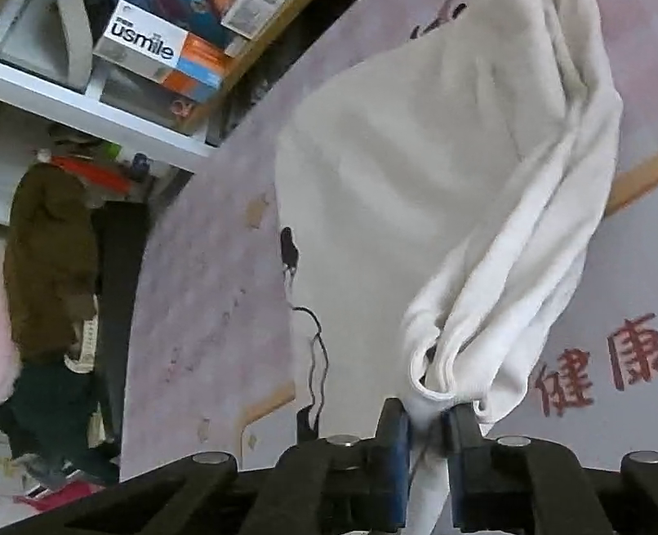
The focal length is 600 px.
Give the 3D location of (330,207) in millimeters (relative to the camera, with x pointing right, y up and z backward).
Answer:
(0, 38, -386)

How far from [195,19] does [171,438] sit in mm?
450

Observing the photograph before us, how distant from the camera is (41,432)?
2.811 feet

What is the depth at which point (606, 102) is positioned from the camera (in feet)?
0.77

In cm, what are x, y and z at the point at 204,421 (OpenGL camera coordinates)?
(-11.4, -13.7, -53.1)

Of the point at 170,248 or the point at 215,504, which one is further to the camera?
the point at 170,248

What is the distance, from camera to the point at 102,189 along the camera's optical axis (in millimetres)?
830

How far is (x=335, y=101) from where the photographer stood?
40.9cm

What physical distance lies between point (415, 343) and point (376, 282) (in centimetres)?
18.5

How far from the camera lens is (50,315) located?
0.78 m

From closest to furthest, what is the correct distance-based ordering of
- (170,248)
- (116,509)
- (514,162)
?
1. (116,509)
2. (514,162)
3. (170,248)

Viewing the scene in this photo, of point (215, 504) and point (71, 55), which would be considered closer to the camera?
point (215, 504)

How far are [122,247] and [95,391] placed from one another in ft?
0.68

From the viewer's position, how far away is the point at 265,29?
1.925 ft

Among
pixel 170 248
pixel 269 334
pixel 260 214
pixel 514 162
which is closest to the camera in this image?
pixel 514 162

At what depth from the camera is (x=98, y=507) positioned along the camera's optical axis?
7.4cm

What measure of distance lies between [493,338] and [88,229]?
72.5 centimetres

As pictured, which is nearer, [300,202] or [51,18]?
[300,202]

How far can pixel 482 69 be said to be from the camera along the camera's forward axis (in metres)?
0.30

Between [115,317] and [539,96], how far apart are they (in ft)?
2.26

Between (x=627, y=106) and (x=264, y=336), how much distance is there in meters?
0.32

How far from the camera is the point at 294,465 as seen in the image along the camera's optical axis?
89 mm

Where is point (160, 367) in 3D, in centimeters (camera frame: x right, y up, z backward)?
(-19.1, -11.0, -66.3)
